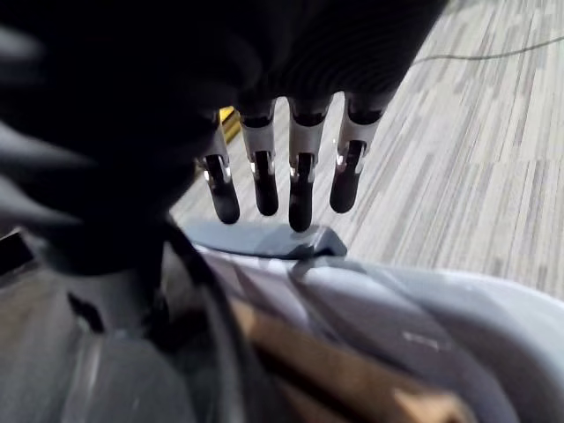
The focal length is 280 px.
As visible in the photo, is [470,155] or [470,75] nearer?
[470,155]

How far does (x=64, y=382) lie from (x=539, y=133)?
98.9 cm

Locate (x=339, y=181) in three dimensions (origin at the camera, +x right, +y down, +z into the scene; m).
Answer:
(0.041, -0.025, 0.158)

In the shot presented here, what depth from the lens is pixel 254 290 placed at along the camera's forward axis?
6.20 inches

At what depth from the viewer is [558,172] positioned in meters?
0.603

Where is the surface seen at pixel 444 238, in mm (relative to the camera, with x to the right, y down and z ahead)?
(398, 29, 631)

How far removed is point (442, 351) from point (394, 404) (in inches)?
1.12

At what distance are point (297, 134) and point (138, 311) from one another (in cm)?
11.6

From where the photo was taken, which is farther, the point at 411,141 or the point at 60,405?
the point at 411,141

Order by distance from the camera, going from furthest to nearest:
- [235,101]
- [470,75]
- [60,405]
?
[470,75]
[60,405]
[235,101]

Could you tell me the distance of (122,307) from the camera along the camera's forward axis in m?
0.076

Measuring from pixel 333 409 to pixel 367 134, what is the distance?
0.106m

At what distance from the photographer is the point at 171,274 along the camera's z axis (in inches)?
4.64

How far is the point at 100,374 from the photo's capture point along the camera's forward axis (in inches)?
3.31

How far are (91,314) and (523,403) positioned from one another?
123 mm

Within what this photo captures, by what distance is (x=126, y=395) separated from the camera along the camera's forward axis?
8.2 centimetres

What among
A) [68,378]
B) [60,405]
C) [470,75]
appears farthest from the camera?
[470,75]

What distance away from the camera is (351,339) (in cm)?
11.1

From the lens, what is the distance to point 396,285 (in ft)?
0.328

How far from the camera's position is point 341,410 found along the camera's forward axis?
0.081 meters

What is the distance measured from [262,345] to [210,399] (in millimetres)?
25

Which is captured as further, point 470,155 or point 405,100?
point 405,100

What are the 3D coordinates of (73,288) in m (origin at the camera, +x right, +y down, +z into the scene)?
(-0.045, 0.015, 0.065)
